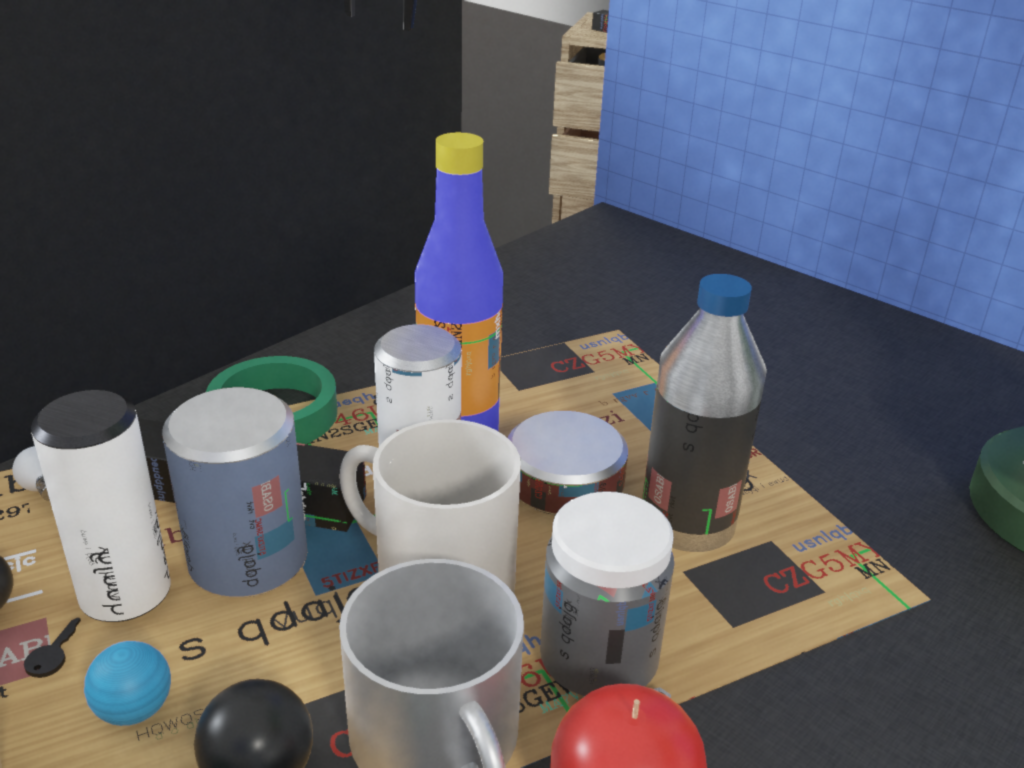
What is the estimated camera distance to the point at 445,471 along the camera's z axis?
24.92 inches

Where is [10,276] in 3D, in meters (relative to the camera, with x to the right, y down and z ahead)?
(-0.462, -0.099, 0.933)

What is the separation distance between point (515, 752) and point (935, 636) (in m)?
0.269

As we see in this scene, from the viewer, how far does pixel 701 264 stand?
3.395 ft

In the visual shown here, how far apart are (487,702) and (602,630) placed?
0.256 ft

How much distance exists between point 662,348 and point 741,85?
29.5cm

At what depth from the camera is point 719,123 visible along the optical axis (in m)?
1.024

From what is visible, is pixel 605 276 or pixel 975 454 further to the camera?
pixel 605 276

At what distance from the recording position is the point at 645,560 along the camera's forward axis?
511 millimetres

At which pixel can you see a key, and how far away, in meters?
(50, 654), 0.571 meters

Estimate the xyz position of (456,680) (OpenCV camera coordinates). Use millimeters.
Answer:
(-31, 165, 563)

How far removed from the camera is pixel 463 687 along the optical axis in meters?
0.465

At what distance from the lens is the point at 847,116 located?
3.053ft

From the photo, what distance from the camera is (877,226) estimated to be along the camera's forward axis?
95.2cm

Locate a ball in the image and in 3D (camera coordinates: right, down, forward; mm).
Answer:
[127,683], at (-195, 152, 513)

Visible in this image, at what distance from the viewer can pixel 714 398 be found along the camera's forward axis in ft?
1.968

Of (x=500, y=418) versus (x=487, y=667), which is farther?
(x=500, y=418)

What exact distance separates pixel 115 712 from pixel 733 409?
378 millimetres
